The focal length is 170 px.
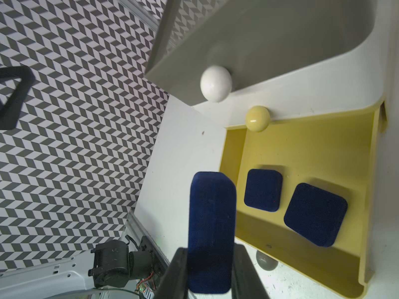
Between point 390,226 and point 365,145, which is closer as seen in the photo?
point 390,226

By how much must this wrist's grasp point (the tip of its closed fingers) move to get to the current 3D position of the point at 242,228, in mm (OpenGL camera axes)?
(70, -68, -180)

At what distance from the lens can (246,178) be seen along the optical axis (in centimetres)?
27.3

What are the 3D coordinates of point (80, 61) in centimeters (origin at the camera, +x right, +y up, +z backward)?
(-39.0, 26.8, -56.1)

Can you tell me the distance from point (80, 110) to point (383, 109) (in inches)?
28.09

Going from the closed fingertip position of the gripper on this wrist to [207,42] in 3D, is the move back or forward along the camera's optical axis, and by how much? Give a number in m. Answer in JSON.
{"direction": "forward", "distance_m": 0.038}

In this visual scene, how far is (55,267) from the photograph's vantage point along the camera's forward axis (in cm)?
33.9

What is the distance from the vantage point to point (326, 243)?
18.1 centimetres

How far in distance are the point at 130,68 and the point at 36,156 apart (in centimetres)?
41.5

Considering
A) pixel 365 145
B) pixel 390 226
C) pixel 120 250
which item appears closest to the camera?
pixel 390 226

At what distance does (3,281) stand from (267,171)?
522mm

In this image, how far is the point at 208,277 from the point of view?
3.00 inches

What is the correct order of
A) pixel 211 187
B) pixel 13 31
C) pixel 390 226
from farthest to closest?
pixel 13 31, pixel 390 226, pixel 211 187

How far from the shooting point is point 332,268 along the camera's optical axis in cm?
18.2

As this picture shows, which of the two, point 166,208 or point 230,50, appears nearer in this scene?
point 230,50

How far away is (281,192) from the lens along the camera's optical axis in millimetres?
239

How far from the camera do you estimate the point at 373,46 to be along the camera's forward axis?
0.10 meters

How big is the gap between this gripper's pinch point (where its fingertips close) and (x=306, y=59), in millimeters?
140

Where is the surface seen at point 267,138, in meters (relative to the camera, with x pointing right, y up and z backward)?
(0.116, 0.016, -0.287)

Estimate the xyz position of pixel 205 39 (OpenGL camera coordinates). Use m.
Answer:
(0.005, 0.077, -0.129)

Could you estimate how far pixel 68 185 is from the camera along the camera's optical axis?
22.15 inches

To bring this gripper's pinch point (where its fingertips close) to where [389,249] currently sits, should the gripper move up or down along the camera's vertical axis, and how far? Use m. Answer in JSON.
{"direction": "down", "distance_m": 0.037}

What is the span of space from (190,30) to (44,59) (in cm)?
61.1

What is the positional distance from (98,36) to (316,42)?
2.304 feet

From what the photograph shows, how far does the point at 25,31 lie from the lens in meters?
0.48

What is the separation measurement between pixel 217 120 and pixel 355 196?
0.19 metres

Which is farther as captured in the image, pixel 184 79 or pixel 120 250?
pixel 120 250
